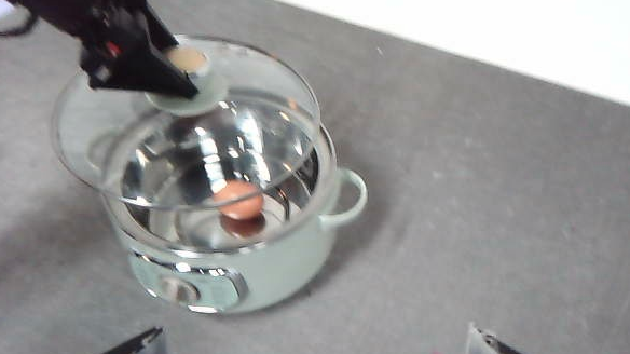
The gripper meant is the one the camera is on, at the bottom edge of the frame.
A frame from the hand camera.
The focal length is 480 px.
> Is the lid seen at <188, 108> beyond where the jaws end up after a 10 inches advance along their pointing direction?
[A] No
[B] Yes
B
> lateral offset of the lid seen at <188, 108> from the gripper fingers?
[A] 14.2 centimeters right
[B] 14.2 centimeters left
B
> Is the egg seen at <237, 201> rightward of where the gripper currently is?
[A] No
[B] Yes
A
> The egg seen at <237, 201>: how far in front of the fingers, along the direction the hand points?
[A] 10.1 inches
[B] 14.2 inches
B
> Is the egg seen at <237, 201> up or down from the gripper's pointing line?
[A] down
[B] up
A
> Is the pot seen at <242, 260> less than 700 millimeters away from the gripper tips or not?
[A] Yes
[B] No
A
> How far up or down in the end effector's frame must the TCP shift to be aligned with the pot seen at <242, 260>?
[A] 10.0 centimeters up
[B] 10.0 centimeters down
B
